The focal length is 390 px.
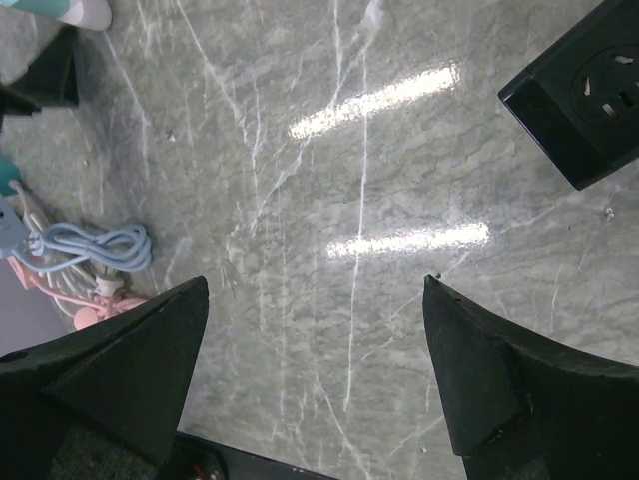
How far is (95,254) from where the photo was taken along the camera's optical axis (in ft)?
1.569

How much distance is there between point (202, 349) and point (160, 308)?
1.387ft

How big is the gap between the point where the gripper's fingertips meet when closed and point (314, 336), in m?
0.246

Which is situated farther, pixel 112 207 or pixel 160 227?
pixel 112 207

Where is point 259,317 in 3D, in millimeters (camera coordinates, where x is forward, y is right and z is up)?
(416, -72, -84)

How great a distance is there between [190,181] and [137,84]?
10.7 centimetres

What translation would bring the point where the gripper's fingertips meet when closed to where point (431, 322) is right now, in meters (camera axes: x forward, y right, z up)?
(-0.014, 0.041, -0.010)

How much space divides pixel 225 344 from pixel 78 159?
0.297 m

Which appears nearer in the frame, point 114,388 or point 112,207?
point 114,388

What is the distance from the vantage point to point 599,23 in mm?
151

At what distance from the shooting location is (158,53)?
1.167 ft

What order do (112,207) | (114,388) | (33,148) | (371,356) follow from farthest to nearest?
1. (33,148)
2. (112,207)
3. (371,356)
4. (114,388)

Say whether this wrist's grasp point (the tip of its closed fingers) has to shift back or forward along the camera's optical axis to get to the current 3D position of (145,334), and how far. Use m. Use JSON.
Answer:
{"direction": "back", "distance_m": 0.049}

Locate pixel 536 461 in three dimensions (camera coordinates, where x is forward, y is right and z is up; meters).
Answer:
(0.069, 0.037, -0.040)

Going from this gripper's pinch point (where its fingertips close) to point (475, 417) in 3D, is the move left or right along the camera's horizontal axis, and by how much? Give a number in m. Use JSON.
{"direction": "right", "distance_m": 0.041}

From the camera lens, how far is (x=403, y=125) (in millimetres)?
263

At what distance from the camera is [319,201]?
1.054 feet

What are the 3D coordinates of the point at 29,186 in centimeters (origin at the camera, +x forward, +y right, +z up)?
(59.0, -45.2, 7.8)

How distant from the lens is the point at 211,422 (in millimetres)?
560

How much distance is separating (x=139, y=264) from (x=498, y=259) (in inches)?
15.71

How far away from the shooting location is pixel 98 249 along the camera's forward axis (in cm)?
47.7

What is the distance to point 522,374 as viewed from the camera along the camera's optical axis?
7.0cm

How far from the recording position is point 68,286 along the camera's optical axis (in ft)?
1.810

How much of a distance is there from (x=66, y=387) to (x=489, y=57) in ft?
0.806

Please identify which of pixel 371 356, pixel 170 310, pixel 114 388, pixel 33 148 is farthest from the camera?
pixel 33 148

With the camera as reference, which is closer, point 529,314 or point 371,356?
point 529,314

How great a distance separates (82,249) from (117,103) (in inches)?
7.66
